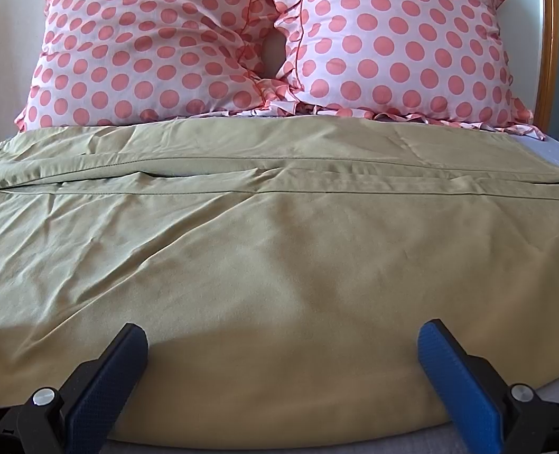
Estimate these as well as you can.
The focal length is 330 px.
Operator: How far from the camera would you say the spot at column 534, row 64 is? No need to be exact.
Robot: 21 in
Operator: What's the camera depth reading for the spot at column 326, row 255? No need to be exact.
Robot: 6 in
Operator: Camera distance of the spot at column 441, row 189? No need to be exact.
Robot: 9 in
